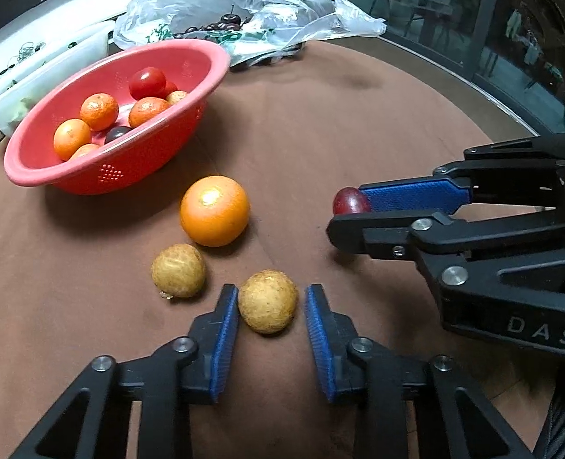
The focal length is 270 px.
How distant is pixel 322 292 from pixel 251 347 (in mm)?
42

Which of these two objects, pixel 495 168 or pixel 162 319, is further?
pixel 162 319

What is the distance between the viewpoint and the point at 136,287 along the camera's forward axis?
0.429ft

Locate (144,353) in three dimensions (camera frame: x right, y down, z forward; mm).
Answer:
(-67, 62, 111)

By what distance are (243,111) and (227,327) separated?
189mm

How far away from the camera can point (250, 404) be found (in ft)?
0.34

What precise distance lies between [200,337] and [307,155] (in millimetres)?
145

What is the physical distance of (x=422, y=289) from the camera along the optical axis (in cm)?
13.4

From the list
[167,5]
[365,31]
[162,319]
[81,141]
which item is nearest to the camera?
[162,319]

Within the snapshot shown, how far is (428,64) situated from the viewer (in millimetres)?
1505

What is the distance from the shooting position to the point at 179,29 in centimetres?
26.5

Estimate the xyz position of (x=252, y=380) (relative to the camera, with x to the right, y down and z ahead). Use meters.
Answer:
(-0.013, 0.068, 0.108)

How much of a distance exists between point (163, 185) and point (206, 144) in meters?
0.05

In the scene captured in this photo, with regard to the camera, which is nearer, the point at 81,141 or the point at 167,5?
the point at 81,141

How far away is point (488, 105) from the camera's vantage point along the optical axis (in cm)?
124.5

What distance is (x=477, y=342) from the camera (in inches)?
4.52

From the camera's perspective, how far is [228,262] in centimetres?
14.1

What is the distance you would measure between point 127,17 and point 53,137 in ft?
0.61

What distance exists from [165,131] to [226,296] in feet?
0.32

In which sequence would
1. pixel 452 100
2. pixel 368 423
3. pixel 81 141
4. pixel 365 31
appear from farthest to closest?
pixel 452 100, pixel 365 31, pixel 81 141, pixel 368 423

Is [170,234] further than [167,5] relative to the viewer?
No

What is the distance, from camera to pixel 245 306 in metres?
0.11

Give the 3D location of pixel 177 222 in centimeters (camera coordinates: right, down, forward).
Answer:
(-6.3, -0.4, 15.5)
